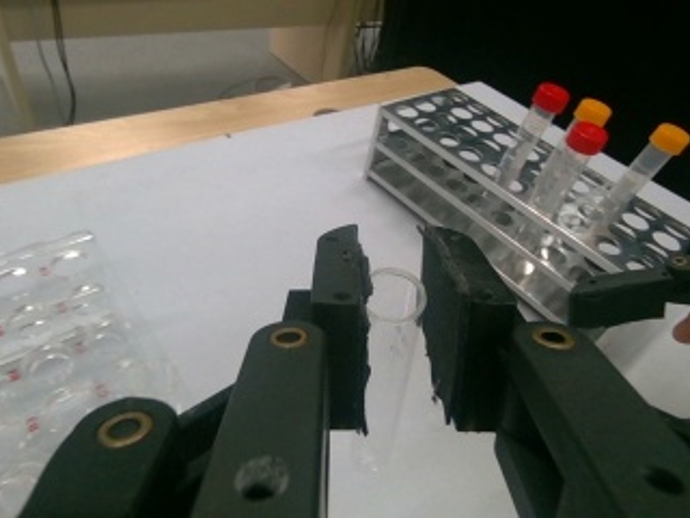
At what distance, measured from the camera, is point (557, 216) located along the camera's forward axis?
320mm

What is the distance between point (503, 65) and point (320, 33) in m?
0.80

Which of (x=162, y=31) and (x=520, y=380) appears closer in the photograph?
(x=520, y=380)

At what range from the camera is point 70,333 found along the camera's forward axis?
19.6 cm

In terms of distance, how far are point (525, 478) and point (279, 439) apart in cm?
4.2

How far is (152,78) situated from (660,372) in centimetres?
201.4

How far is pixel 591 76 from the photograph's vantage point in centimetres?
107.8

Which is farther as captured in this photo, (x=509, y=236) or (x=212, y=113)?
(x=212, y=113)

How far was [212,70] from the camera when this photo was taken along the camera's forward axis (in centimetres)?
202.0

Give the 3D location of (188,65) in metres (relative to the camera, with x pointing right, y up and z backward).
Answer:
(-0.676, 0.836, -2.015)

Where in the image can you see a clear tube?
[387,359]

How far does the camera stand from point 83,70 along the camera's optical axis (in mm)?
1838

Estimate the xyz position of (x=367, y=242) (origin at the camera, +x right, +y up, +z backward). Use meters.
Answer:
(0.018, 0.013, -0.377)

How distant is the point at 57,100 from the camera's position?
1580mm

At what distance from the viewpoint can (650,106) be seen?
99.7 cm

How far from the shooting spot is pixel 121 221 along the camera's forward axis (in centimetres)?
34.6

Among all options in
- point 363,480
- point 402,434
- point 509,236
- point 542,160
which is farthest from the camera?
point 542,160

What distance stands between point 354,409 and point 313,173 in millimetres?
363
